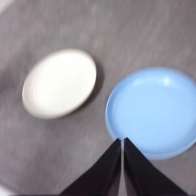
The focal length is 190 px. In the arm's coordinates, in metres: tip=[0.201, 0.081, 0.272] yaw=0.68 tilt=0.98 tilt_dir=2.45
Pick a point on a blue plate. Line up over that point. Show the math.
Blue plate: at (156, 111)
Where the gripper would land: (161, 193)
Gap right in the image: about 0.008 m (measured parallel to the ground, though from here the point appears left of the landing spot)
Gap up in the image: about 0.153 m
Image right, in the arm's axes = (cos(yaw), sin(yaw)) = (cos(0.68), sin(0.68)) = (0.778, 0.629)
Image up, in the arm's axes = (-sin(yaw), cos(yaw)) = (-0.629, 0.778)
Move = gap right * image right + gap up * image up = 0.008 * (0.778, 0.629) + 0.153 * (-0.629, 0.778) = (-0.090, 0.124) m
Target = tip + move = (0.201, 0.081) + (-0.090, 0.124) = (0.111, 0.205) m
Length of the move = sqrt((-0.090)^2 + 0.124^2) = 0.153 m
Lined up to begin with (within 0.02 m)? 0.153 >= 0.02, so no
